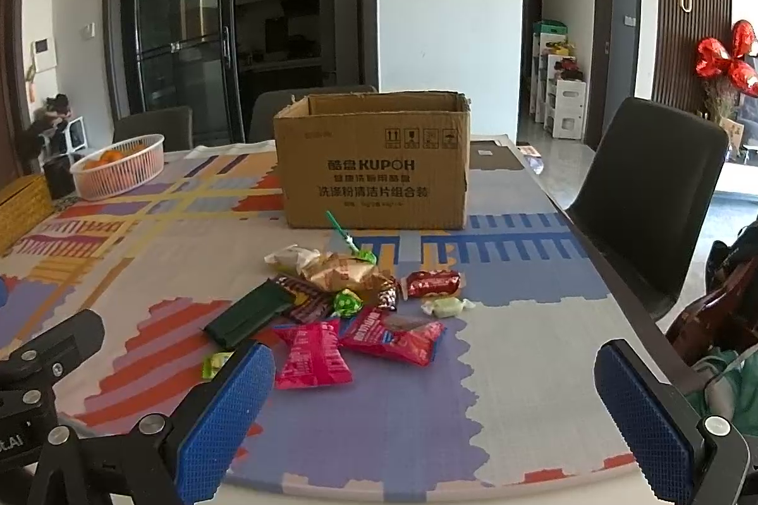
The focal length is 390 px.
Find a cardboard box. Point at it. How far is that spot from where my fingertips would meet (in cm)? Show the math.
Where the fingertips would meet: pixel (438, 332), depth ≈ 12.9 cm
Cardboard box: pixel (378, 159), depth ≈ 43.9 cm
Forward = object depth − fingertip depth = 43.9 − 12.9 = 31.0 cm
Right of the fingertips ≈ -6.6 cm
Down from the fingertips ≈ -11.2 cm
Distance = √(forward² + right² + down²) = √(31.0² + (-6.6)² + (-11.2)²) = 33.6 cm
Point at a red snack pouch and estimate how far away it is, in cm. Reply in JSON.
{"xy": [315, 362], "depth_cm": 26.1}
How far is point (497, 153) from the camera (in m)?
0.77
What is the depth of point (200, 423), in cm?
6.3
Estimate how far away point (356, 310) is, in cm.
33.1
